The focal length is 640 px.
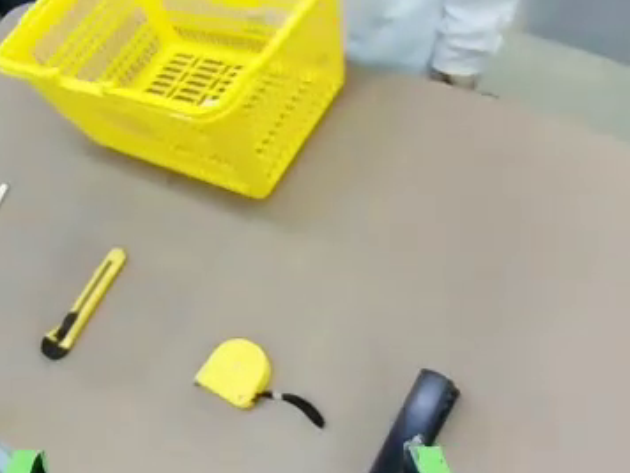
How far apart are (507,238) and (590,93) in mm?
1438

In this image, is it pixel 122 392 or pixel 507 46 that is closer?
pixel 122 392

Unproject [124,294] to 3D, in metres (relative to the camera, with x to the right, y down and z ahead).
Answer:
(-0.205, 0.063, 0.675)

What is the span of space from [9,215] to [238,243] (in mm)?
339

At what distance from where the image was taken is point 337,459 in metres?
0.536

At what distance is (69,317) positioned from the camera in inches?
26.09

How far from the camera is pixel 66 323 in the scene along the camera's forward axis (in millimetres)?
659

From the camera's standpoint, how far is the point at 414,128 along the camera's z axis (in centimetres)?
70.2

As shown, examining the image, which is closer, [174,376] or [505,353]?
[505,353]

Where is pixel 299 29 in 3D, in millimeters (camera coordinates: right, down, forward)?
(-10, -192, 580)

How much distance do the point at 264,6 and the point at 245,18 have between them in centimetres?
4.1

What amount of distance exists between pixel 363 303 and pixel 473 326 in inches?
4.19

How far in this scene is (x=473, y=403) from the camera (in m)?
0.537

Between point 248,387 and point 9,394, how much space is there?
28.9 centimetres

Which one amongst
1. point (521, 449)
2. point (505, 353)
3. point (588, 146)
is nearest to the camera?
point (521, 449)

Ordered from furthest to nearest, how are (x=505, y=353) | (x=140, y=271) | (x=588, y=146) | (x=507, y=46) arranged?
1. (x=507, y=46)
2. (x=140, y=271)
3. (x=588, y=146)
4. (x=505, y=353)

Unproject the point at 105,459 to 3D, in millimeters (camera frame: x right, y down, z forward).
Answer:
(-201, 218, 579)

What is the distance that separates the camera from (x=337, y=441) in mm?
545

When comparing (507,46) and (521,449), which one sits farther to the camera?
(507,46)

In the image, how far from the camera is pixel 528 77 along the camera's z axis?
1.888m

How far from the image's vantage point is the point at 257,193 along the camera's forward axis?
678 mm

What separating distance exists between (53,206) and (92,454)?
336 millimetres

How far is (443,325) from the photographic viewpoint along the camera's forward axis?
58.1cm
